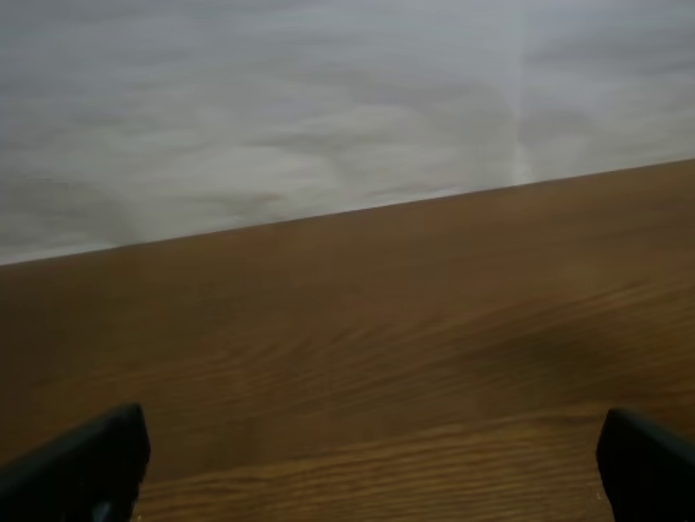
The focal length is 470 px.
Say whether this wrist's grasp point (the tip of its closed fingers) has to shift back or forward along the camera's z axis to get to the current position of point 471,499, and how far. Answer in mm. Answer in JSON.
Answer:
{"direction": "forward", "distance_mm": 166}

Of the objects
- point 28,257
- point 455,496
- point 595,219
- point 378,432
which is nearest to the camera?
point 455,496

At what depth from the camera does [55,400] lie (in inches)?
15.37

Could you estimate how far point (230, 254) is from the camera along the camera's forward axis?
58.3cm

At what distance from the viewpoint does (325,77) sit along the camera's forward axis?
569mm

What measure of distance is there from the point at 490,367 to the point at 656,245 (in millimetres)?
255

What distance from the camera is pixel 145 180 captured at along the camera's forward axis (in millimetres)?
612

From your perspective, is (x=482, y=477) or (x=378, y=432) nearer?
(x=482, y=477)

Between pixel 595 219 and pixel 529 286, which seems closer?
pixel 529 286

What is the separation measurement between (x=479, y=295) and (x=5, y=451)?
0.40 meters

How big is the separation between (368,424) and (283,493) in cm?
7.1

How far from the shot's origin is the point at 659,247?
46.0cm

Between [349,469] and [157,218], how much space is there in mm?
468

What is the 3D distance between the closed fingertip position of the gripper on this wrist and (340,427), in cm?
24.0

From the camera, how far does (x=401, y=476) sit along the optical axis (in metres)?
0.28

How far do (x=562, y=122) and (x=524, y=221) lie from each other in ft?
0.55

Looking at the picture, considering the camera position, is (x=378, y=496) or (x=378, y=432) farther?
(x=378, y=432)

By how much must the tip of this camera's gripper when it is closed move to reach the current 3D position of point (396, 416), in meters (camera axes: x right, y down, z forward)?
(0.030, 0.072, 0.227)

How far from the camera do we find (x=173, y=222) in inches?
25.27

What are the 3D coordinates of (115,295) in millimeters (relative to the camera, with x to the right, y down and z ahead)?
(-259, 38, 534)

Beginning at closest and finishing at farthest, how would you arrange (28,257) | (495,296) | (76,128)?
(495,296)
(76,128)
(28,257)

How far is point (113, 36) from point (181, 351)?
0.37 m

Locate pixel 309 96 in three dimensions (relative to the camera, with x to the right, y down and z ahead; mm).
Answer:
(-46, -201, 578)

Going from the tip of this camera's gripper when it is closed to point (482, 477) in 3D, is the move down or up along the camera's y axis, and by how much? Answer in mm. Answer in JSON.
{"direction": "down", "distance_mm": 92}

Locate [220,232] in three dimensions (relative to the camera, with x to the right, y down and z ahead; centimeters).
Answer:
(-17.1, -3.8, 64.7)

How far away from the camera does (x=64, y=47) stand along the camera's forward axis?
536 millimetres

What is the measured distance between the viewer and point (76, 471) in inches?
3.15
